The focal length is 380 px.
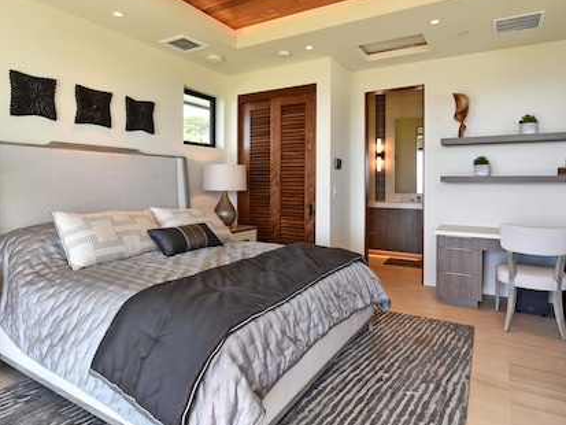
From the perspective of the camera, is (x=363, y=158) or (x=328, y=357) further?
(x=363, y=158)

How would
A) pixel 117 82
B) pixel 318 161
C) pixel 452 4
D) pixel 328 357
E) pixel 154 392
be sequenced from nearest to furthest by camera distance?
pixel 154 392 → pixel 328 357 → pixel 452 4 → pixel 117 82 → pixel 318 161

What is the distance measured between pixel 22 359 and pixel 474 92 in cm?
466

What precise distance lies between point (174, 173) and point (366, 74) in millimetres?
2687

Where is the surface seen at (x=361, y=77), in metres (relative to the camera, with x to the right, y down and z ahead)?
(1.01, -1.75, 4.82)

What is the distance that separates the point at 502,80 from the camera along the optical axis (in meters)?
3.99

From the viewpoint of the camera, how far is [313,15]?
3510mm

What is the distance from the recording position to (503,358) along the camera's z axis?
276 centimetres

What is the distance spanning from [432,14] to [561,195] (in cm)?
227

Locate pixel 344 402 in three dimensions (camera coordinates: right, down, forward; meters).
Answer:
(0.35, 1.06, 2.21)

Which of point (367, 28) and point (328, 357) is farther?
point (367, 28)

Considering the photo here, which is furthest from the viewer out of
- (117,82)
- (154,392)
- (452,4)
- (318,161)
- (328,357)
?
(318,161)

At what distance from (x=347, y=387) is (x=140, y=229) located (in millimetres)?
1892

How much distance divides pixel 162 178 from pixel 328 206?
6.12ft

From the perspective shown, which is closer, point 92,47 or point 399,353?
point 399,353

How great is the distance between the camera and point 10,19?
2.84 metres

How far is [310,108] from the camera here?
4.45 meters

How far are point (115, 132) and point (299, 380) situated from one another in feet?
9.43

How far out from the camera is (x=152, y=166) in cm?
390

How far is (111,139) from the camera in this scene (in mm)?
3633

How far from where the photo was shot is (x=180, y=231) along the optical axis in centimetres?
312

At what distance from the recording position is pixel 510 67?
394 centimetres

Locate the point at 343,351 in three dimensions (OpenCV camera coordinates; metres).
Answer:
(0.43, 0.99, 2.81)
